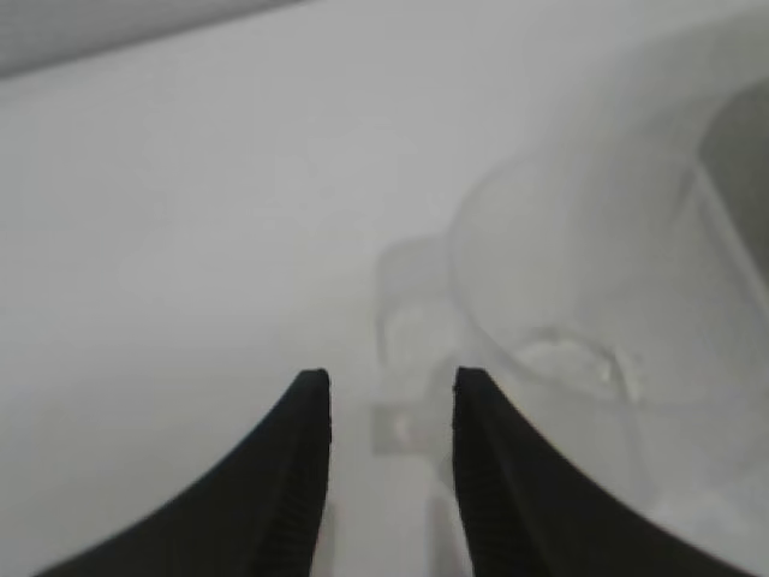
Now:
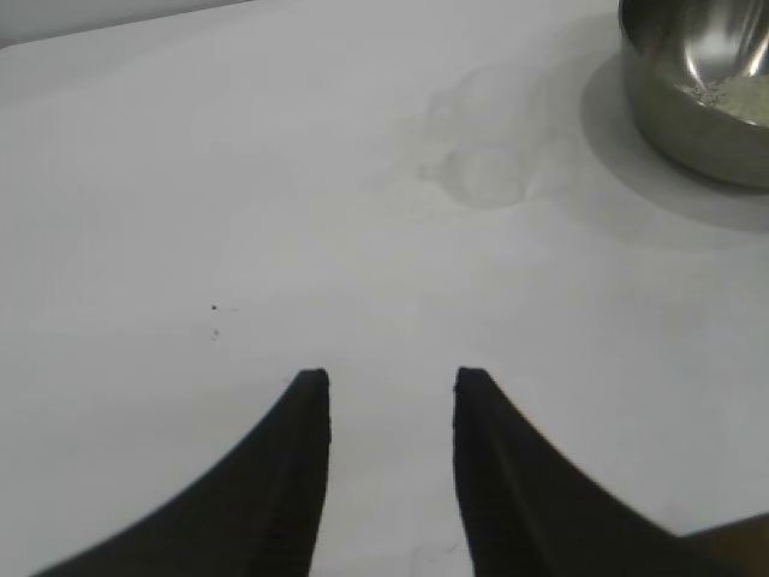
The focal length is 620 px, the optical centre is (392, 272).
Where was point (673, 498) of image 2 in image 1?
out of view
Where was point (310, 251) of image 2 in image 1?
out of view
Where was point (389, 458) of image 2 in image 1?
out of view
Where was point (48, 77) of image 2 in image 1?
out of view
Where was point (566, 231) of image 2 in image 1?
out of view
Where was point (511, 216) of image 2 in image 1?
out of view
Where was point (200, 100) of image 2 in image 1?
out of view
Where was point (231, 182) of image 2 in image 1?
out of view
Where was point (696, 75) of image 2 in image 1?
out of view
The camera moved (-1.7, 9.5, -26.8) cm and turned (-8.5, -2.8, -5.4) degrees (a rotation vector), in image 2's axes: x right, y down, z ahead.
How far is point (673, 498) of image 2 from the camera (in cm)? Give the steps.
Same point in image 1: out of view, so can't triangulate
Depth by eye ~ 26.9 cm
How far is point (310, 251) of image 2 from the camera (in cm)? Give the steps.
Same point in image 1: out of view, so can't triangulate
Depth by eye ~ 35.3 cm
